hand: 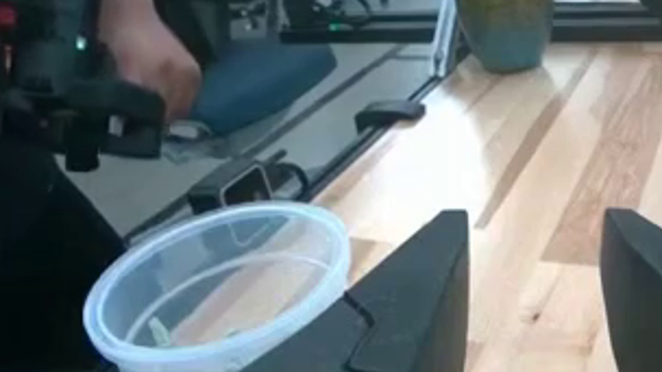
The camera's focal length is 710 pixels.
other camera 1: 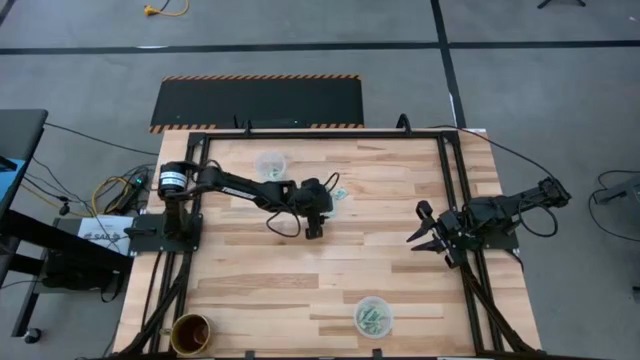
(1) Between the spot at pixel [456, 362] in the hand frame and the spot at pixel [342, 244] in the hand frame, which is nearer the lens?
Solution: The spot at pixel [456, 362] in the hand frame.
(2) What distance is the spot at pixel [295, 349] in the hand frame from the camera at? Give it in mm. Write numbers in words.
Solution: Sixty-eight millimetres.
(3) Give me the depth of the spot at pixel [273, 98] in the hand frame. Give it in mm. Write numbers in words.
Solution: One thousand eight hundred thirty-eight millimetres.
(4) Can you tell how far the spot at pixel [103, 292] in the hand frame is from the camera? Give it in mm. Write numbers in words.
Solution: Three hundred seventeen millimetres.
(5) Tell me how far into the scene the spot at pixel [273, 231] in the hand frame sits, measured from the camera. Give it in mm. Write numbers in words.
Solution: Three hundred forty-seven millimetres.
